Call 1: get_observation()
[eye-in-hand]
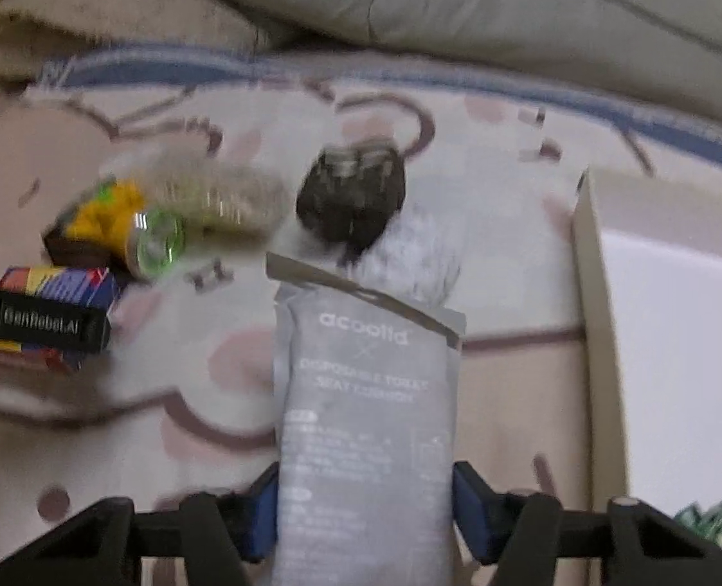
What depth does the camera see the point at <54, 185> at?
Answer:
roughly 380 millimeters
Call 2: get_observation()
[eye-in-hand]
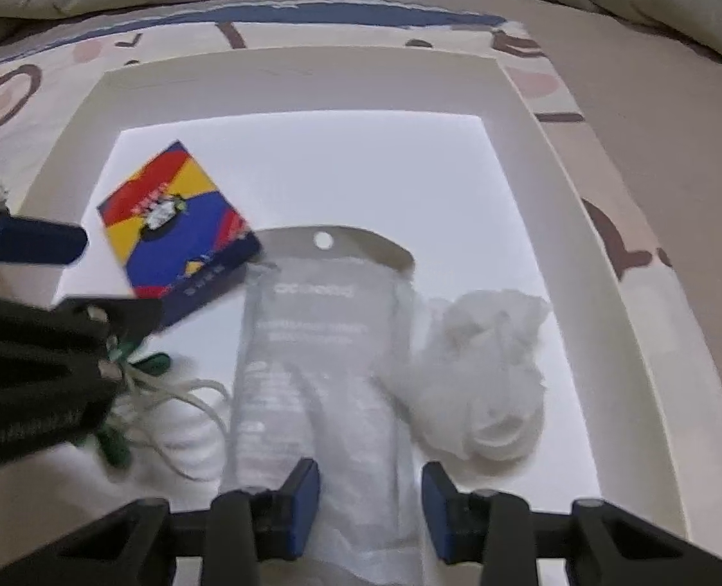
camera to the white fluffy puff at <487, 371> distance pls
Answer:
roughly 174 millimeters
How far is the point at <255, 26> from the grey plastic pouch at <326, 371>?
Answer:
roughly 349 millimeters
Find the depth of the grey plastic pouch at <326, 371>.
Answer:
roughly 176 millimeters
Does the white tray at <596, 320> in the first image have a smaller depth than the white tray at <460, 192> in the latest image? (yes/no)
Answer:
yes
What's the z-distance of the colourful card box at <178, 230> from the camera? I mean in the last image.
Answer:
roughly 210 millimeters
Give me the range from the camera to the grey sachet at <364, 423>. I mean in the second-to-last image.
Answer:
roughly 125 millimeters
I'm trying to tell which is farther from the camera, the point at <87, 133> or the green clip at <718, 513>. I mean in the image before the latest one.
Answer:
the point at <87, 133>
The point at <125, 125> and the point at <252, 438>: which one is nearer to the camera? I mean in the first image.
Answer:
the point at <252, 438>
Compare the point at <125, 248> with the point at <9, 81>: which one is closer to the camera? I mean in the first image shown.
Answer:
the point at <125, 248>
